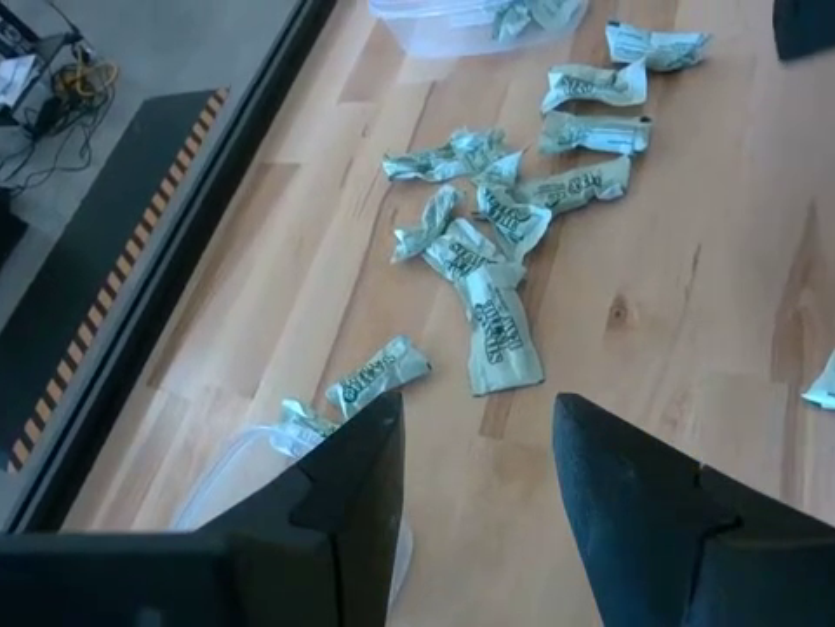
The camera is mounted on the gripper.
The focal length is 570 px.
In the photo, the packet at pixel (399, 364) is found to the left of the gripper.
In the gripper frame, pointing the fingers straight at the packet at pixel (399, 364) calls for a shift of 25 mm left and 57 mm down.
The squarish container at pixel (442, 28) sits 319 mm from the gripper's fingertips.
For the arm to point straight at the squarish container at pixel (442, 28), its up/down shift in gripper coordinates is 107 mm up.
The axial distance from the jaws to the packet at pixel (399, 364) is 148 mm.
